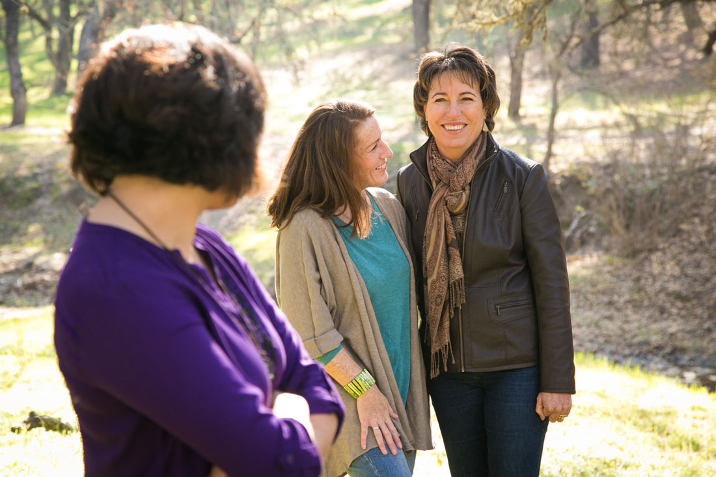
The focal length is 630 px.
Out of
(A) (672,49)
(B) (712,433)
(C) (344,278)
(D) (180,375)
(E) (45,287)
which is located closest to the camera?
(D) (180,375)

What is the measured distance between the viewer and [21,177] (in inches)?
628

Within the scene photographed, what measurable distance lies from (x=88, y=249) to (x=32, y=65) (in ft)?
121

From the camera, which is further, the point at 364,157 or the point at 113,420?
the point at 364,157

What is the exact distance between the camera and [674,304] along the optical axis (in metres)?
9.94

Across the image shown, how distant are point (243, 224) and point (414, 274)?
1271 centimetres

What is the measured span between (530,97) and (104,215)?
21.4m

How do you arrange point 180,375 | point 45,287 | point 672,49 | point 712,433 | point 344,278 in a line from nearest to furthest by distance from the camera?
point 180,375 < point 344,278 < point 712,433 < point 45,287 < point 672,49

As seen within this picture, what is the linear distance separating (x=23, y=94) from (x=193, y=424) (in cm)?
2277

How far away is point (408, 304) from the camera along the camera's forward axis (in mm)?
2719

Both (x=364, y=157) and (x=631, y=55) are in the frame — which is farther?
(x=631, y=55)

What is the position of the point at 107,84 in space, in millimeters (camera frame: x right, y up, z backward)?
(-458, 281, -1158)

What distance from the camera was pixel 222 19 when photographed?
53.7ft

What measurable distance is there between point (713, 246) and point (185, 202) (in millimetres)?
11136

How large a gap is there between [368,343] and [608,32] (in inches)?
997

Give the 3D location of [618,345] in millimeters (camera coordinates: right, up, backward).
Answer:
(3843, -1578, -9352)

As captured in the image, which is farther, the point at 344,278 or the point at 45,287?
the point at 45,287

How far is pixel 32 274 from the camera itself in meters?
12.8

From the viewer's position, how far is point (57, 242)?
14.5 meters

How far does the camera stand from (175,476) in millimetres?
1169

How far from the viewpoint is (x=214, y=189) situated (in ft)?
4.10

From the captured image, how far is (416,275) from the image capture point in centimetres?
292

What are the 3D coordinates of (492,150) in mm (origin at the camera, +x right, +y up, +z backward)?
(593, 388, -2793)
